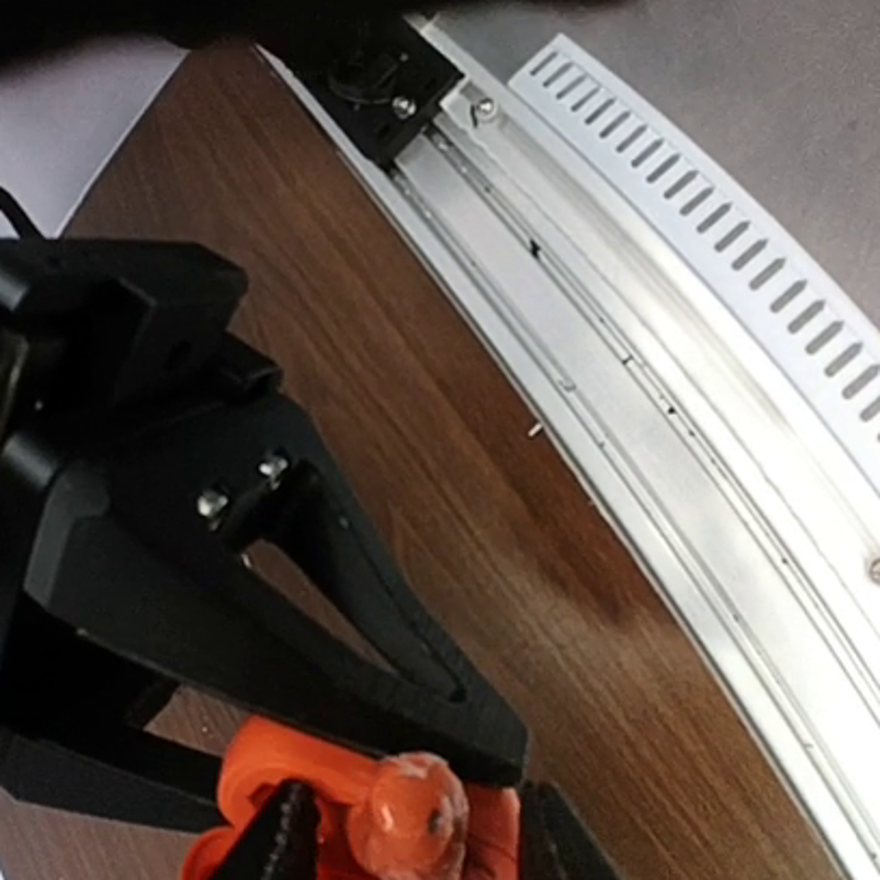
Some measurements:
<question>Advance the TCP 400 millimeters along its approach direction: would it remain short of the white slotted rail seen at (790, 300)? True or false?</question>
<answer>false</answer>
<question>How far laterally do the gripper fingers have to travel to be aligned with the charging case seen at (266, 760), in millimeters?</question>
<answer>left: 21 millimeters</answer>
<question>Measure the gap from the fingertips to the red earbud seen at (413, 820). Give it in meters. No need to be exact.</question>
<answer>approximately 0.01 meters</answer>
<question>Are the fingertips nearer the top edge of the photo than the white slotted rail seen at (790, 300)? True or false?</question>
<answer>false</answer>
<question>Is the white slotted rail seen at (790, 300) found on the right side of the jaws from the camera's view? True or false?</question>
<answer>true</answer>
